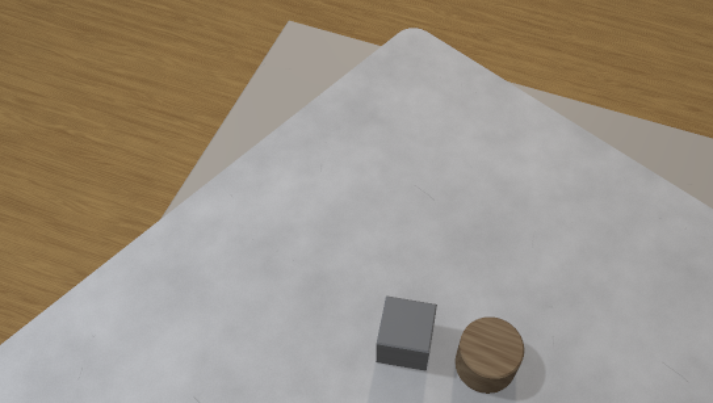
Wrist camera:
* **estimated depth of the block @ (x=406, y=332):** 43.4 centimeters
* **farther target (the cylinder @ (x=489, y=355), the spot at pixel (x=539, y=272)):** the spot at pixel (x=539, y=272)
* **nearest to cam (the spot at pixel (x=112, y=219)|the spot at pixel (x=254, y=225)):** the spot at pixel (x=254, y=225)
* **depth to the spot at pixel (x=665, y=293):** 48.1 centimeters
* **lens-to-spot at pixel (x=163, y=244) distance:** 51.2 centimeters
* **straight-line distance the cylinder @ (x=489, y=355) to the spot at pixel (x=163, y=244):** 24.6 centimeters
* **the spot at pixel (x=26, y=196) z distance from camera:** 133.8 centimeters
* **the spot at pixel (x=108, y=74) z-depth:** 150.7 centimeters
